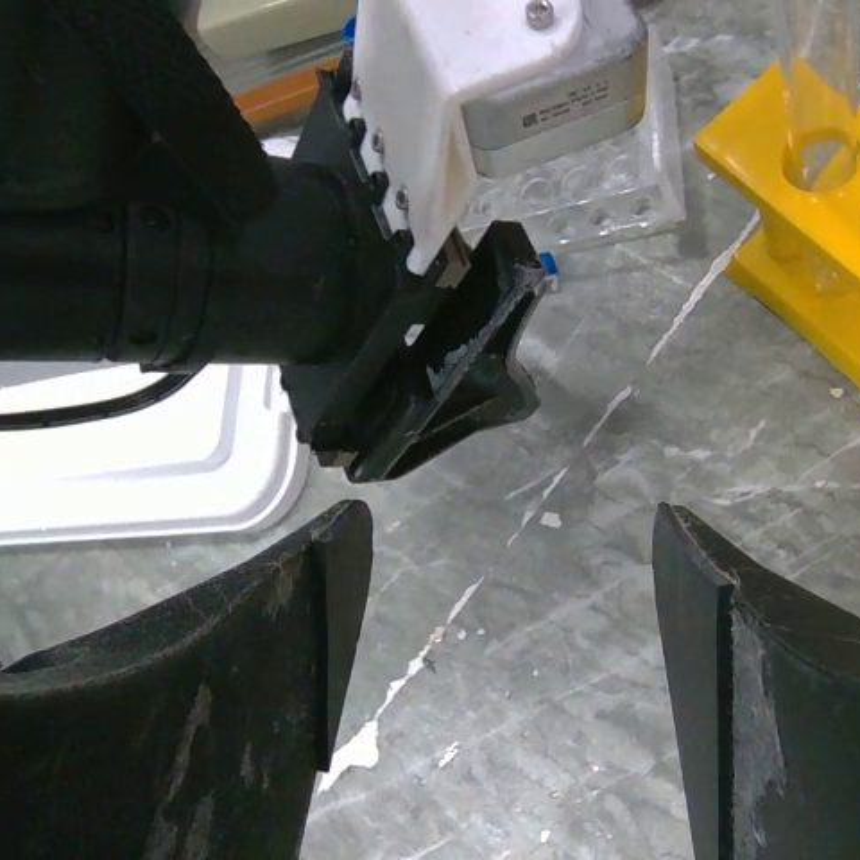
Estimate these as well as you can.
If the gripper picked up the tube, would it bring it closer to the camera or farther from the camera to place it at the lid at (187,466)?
Farther.

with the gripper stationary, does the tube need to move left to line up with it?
Yes.

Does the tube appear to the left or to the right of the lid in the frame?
Right.

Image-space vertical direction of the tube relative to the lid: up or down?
Up.

